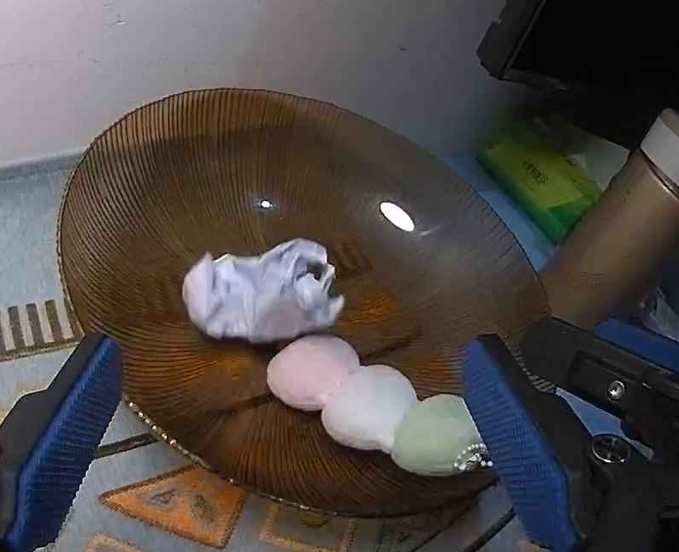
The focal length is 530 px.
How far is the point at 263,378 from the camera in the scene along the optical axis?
10.76 inches

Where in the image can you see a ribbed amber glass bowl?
(157, 177)

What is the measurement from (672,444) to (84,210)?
0.243 metres

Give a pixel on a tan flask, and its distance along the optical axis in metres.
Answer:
(636, 220), 0.277 metres

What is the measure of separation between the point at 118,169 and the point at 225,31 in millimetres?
103

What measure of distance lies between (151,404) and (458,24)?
0.361m

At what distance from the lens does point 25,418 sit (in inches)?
3.10

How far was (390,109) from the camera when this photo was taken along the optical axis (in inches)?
16.71

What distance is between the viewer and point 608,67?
1.045ft

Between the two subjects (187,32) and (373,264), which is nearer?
(187,32)

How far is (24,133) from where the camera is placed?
0.818 feet

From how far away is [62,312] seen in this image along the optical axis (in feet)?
0.814

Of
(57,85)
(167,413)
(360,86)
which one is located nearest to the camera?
(167,413)

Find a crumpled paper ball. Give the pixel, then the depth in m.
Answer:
(264,290), 0.262 m

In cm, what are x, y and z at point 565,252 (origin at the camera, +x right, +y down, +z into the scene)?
(15.0, -1.1, 32.5)

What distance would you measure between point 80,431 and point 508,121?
56.1 cm

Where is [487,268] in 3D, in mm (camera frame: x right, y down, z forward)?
(97, -3, 336)

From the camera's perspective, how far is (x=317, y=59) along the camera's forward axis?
0.336 meters

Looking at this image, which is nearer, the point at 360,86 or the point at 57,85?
the point at 57,85

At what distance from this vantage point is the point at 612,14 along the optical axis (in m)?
0.272
